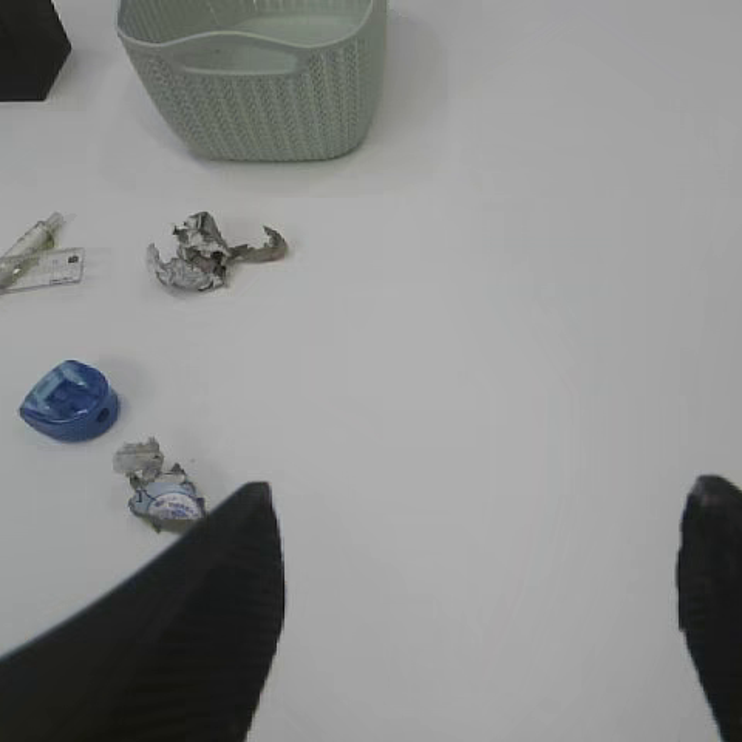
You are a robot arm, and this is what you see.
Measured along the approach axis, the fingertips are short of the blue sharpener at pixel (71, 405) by 231 mm.
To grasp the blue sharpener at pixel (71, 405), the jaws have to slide left.
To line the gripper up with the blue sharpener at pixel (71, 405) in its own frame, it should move 193 mm left and 109 mm down.
